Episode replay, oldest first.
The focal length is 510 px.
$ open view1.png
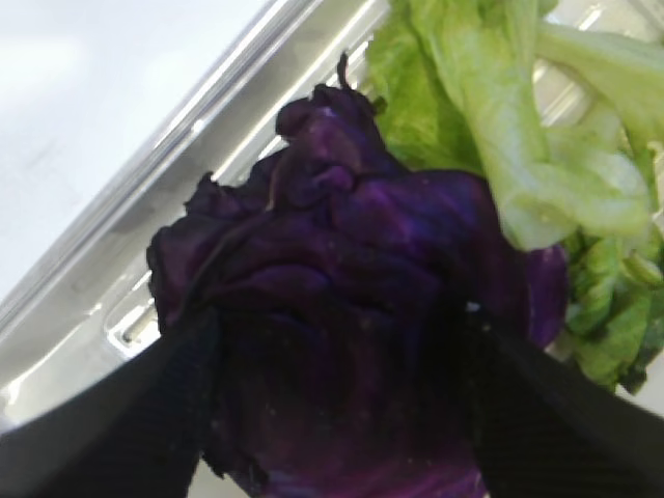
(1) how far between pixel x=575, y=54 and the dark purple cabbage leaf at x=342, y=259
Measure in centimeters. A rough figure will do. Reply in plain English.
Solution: The real-world distance between pixel x=575, y=54 and the dark purple cabbage leaf at x=342, y=259 is approximately 8 centimeters.
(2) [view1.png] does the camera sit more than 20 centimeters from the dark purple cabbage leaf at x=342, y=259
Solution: no
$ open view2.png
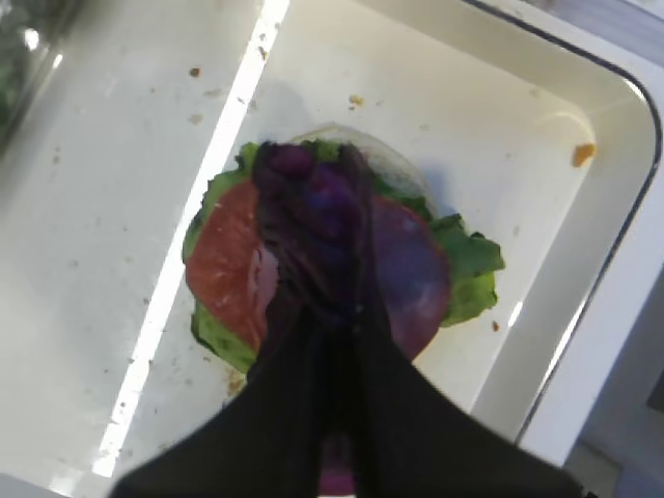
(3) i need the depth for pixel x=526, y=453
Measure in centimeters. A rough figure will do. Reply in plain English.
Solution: The z-distance from the camera to pixel x=526, y=453 is 6 centimeters.
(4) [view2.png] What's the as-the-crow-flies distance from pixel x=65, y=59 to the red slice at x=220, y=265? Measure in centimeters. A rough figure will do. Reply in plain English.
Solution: The vector from pixel x=65, y=59 to the red slice at x=220, y=265 has a length of 10 centimeters.
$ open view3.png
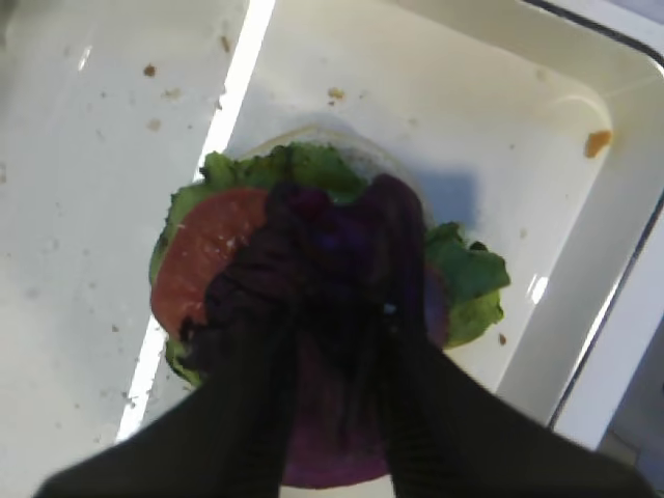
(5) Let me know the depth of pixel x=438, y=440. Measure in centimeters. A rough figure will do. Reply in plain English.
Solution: Measured from the camera, pixel x=438, y=440 is 6 centimeters away.
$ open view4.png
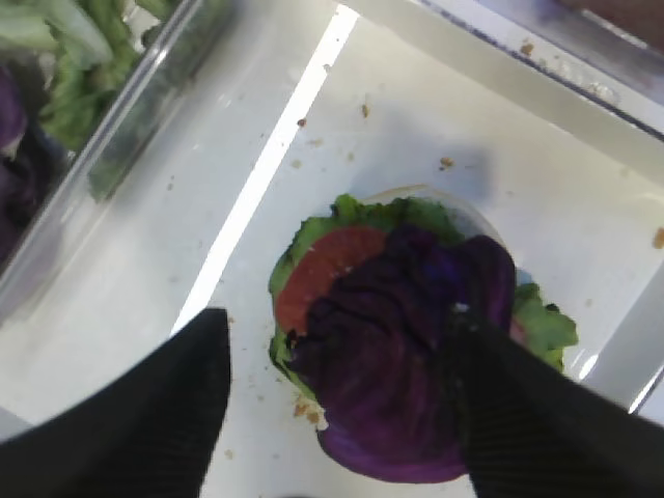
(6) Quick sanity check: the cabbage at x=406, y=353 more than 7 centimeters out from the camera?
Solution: yes
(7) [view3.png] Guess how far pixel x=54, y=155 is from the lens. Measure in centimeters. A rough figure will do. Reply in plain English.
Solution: The distance between the lens and pixel x=54, y=155 is 17 centimeters.
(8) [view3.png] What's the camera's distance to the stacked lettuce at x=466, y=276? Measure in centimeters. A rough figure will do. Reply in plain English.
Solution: The stacked lettuce at x=466, y=276 lies at roughly 15 centimeters from the camera.
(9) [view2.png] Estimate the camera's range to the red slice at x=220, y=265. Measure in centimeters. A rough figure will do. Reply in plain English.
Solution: From the lens, the red slice at x=220, y=265 is about 18 centimeters away.
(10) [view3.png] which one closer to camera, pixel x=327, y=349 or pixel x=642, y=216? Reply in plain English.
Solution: Measured from the camera, the closer of pixel x=327, y=349 and pixel x=642, y=216 is pixel x=327, y=349.
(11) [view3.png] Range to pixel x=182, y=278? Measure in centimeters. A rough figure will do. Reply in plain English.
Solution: The camera is separated from pixel x=182, y=278 by 16 centimeters.
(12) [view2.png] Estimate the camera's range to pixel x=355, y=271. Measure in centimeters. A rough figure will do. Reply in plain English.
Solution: In camera coordinates, pixel x=355, y=271 has a depth of 10 centimeters.
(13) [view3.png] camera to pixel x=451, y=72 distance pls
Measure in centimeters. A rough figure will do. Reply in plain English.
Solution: Pixel x=451, y=72 lies at roughly 17 centimeters from the camera.
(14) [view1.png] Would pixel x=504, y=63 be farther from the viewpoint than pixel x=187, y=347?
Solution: yes
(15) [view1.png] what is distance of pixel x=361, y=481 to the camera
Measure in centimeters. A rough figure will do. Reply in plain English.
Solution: Along the camera's viewing axis, pixel x=361, y=481 is 12 centimeters out.
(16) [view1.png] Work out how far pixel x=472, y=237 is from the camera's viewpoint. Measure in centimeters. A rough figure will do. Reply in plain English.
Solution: The range from the camera to pixel x=472, y=237 is 11 centimeters.
